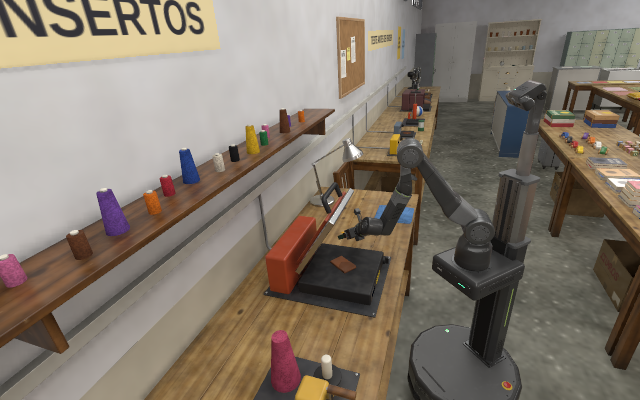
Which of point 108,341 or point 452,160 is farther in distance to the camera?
point 452,160

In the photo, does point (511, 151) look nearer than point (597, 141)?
No

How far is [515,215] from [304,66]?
1429 mm

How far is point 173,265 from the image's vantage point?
1130mm

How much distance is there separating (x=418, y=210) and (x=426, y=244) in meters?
0.396

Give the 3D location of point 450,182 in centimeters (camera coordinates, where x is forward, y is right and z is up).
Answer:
(457.7, 176.0, 23.6)

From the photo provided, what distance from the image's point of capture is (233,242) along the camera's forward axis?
1.514 meters

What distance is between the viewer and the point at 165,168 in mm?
1098

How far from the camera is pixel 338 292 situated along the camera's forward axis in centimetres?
142.1

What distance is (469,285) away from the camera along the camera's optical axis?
4.585 ft

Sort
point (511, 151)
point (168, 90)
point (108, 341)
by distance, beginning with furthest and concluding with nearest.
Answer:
1. point (511, 151)
2. point (168, 90)
3. point (108, 341)

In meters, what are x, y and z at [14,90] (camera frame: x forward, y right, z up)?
(0.695, -0.626, 0.224)

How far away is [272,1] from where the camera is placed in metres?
1.644

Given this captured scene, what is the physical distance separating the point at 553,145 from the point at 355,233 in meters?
3.048

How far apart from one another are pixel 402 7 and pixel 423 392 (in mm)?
5914

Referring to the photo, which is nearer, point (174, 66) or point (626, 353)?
point (174, 66)

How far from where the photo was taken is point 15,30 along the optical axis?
0.685 m

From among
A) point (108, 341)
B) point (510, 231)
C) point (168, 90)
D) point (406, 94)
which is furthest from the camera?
point (406, 94)

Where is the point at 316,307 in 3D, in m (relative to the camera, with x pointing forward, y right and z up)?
(1.421, -0.015, -0.450)

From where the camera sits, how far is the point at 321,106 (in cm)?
243.0

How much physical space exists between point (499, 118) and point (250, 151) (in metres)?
5.589

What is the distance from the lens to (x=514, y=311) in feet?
8.046

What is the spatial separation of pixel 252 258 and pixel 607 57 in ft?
34.151
